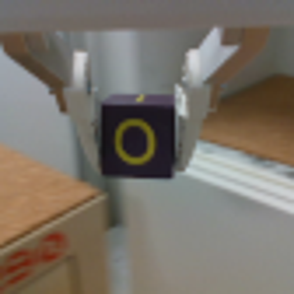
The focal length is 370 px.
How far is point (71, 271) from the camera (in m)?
0.37
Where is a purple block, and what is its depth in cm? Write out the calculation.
Pixel: (138, 131)
Edges: (138, 96), (138, 176)
Size in pixels = 176 - 96 = 80 px
Physical size ≈ 4.5 cm
Distance from the camera = focal length · physical size / size in pixels = 370 · 4.5 / 80 = 20.8 cm
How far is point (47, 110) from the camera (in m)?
0.65
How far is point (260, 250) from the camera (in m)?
0.35
